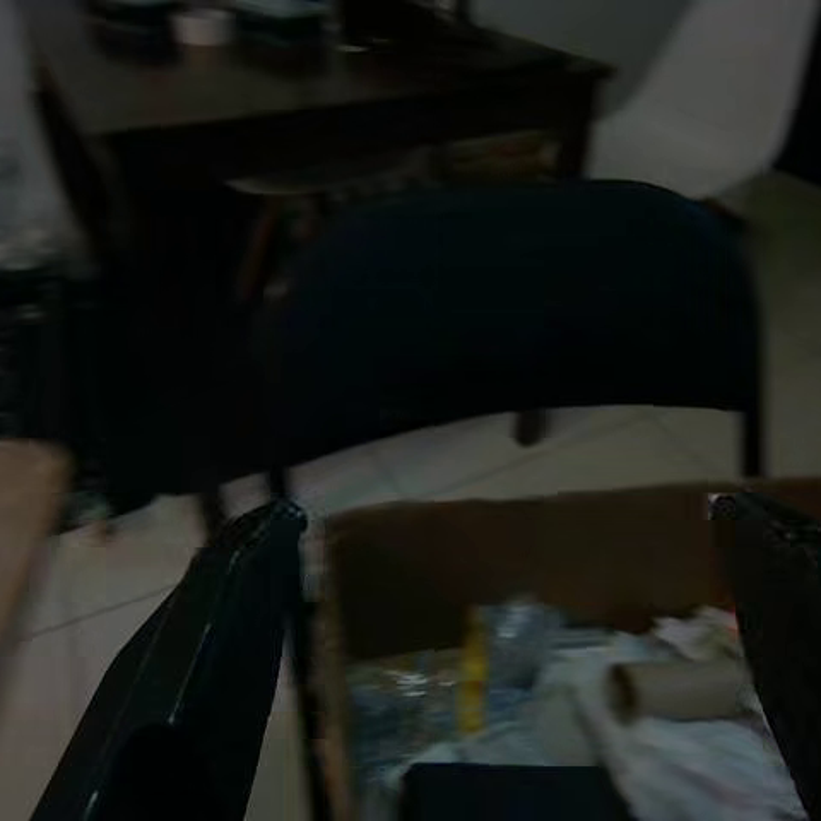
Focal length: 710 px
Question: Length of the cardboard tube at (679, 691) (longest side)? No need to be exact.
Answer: That's around 9 cm.

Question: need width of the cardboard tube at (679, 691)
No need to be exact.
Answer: Around 3 cm, I'd say.

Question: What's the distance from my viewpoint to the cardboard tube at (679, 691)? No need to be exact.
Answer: Maybe 46 cm.

